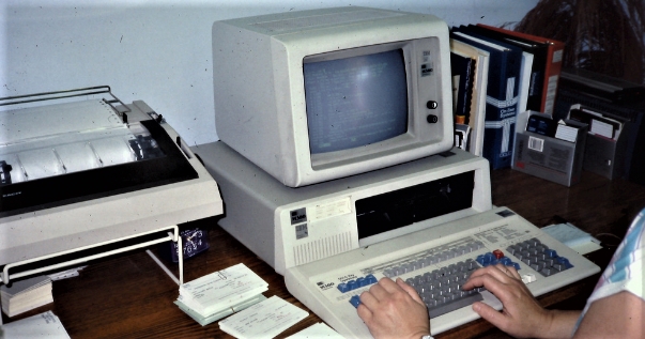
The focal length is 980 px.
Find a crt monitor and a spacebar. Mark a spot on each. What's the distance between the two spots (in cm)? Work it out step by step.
Crt monitor: at (333, 90), depth ≈ 172.7 cm
Spacebar: at (454, 305), depth ≈ 158.9 cm
Offset across the image ≈ 41.0 cm
Depth offset = 172.7 - 158.9 = 13.8 cm
Total distance = √(offset across the image² + depth offset²) = √(41.0² + 13.8²) = 43.3 cm
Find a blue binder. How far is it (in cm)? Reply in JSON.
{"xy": [498, 96], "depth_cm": 212.0}
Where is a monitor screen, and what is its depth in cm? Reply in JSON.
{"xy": [355, 101], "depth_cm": 175.6}
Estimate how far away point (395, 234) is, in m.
1.78
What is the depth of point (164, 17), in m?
1.90
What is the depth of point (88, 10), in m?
1.81
